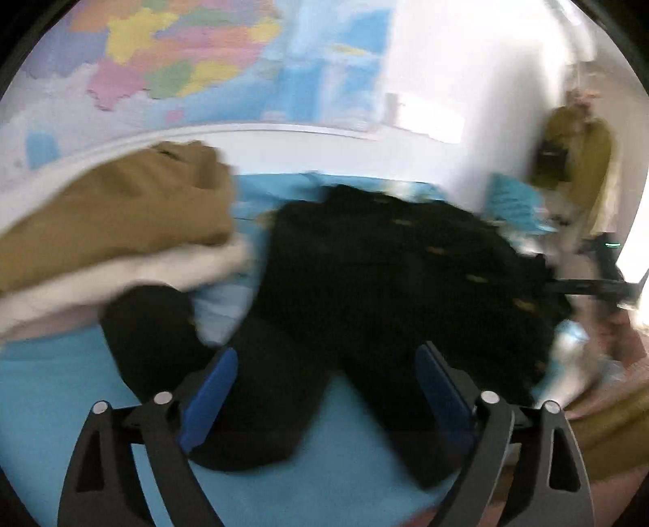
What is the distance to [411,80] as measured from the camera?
0.419 metres

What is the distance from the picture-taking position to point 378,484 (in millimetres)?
128

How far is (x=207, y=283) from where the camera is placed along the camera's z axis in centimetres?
24.8

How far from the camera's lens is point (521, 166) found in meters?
0.777

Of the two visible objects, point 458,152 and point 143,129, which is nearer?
point 143,129

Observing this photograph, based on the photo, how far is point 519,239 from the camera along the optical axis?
0.722m

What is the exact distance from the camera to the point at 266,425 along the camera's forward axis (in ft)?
0.471

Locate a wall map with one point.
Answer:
(182, 61)

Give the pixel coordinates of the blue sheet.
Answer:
(61, 389)

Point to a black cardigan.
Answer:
[385,283]

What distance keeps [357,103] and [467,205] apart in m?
0.582

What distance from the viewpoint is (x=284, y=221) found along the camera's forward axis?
350 mm

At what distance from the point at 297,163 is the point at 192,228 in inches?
12.78

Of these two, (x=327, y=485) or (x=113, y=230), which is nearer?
(x=327, y=485)

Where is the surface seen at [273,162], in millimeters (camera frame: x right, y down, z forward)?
(-96, -232, 443)

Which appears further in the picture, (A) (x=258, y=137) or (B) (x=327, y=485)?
(A) (x=258, y=137)

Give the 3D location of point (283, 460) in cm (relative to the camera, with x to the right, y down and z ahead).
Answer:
(-2.7, 12.1, 13.4)

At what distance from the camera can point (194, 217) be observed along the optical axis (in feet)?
0.695

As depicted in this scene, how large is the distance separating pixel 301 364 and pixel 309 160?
0.422 metres

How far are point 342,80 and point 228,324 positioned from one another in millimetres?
485
